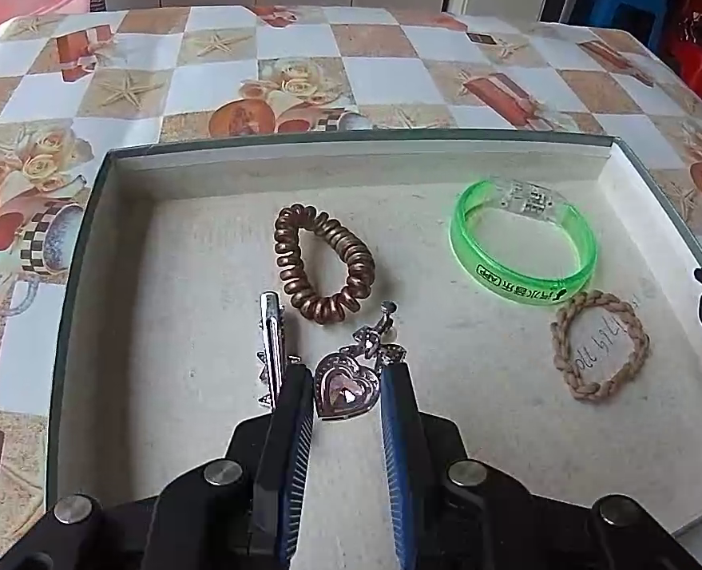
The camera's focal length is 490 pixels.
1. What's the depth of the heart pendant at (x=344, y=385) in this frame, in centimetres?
13.1 cm from the camera.
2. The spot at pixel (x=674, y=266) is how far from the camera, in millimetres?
227 mm from the camera.
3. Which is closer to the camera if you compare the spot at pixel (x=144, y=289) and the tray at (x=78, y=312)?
That would be the tray at (x=78, y=312).
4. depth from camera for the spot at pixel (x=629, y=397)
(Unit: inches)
I'd say 7.6 in.
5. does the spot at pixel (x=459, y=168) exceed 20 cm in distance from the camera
Yes
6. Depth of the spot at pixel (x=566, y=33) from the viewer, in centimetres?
Close to 44.5 cm.
